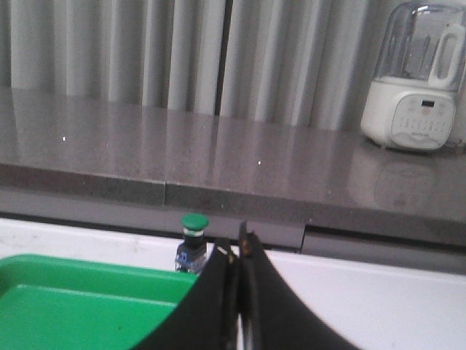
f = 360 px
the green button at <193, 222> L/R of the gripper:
Left
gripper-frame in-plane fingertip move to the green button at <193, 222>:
6 centimeters to the left; 17 centimeters down
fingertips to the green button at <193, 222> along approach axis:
33 centimeters
